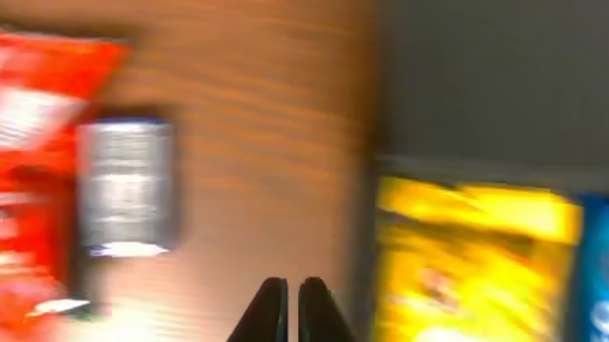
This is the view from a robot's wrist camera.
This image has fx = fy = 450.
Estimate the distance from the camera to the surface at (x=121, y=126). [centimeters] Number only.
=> 24.7
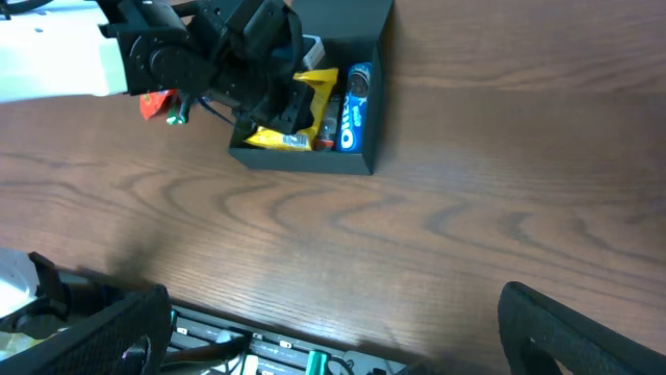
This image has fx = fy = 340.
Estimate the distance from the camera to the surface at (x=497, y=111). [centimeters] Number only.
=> 47.7
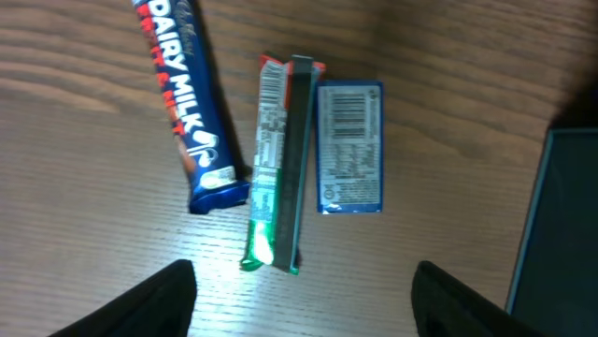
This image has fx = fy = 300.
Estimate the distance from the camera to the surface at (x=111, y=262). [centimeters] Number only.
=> 20.0
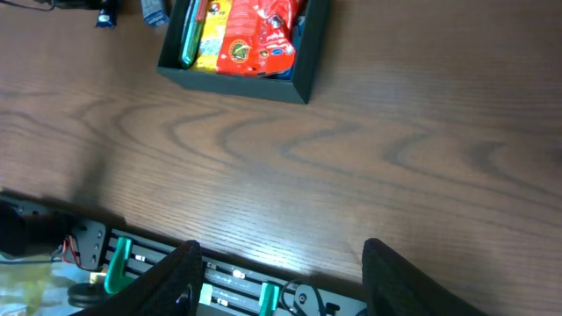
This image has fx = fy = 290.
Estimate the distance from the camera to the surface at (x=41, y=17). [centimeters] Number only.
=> 58.9
